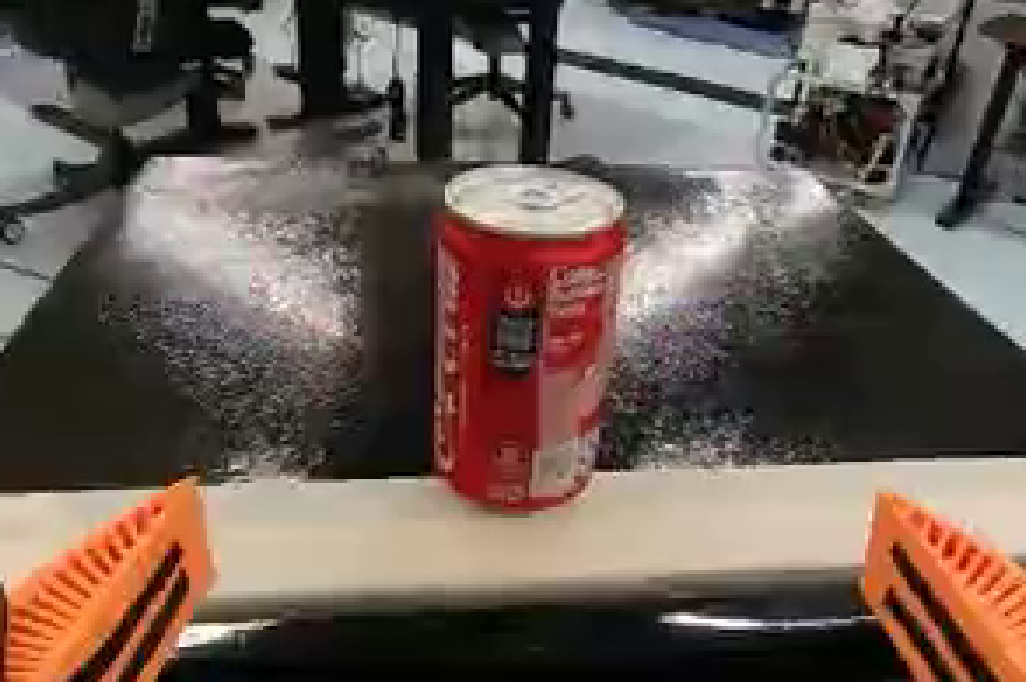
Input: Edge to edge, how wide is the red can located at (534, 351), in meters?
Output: 0.056 meters.
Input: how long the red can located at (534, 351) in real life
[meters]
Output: 0.113 meters.
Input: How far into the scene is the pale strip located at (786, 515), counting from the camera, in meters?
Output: 0.296 meters.
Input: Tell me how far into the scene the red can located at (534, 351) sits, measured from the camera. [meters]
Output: 0.251 meters.
